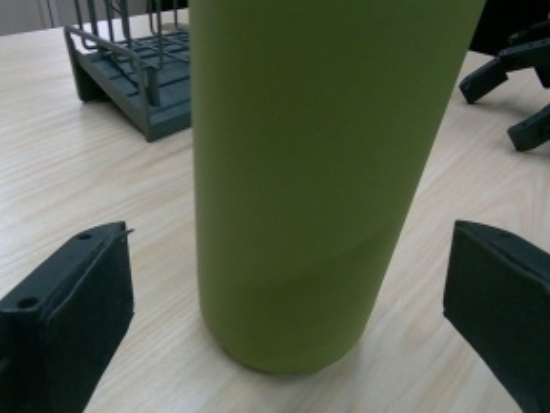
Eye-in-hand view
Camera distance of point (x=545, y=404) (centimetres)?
Maybe 6.9cm.

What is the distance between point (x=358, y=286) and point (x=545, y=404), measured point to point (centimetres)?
Roughly 6.9cm.

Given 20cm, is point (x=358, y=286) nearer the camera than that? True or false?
True.

